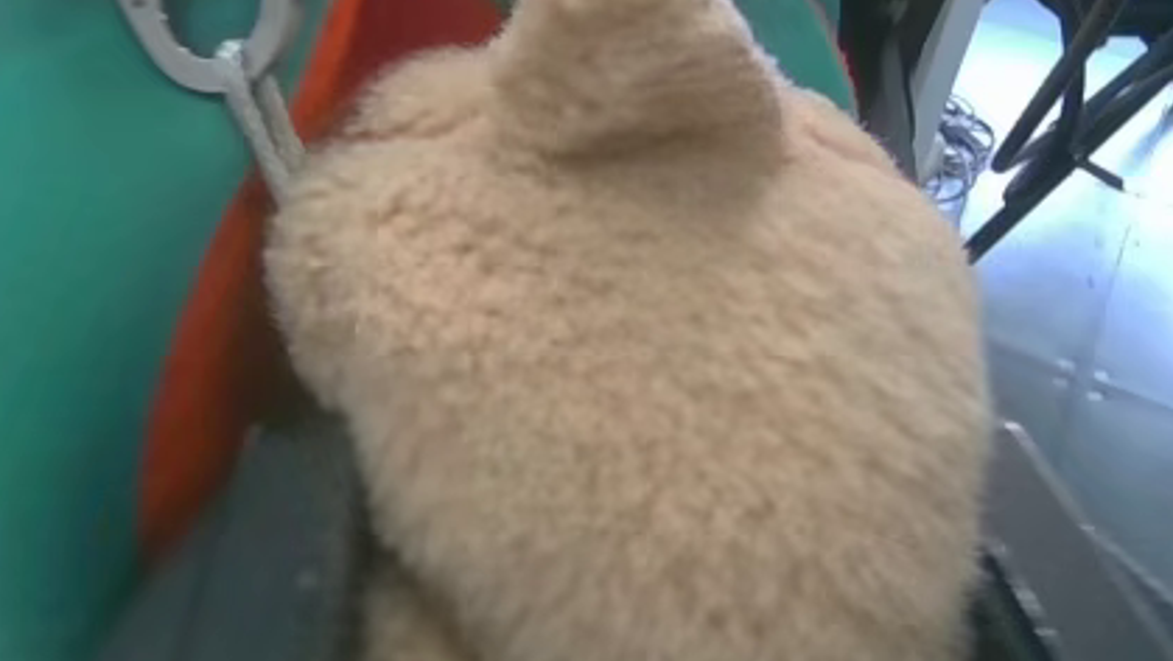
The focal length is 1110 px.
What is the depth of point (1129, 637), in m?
0.06
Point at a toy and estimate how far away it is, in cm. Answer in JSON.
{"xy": [664, 480], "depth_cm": 6.7}
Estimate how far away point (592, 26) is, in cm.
7.0
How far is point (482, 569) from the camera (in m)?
0.07
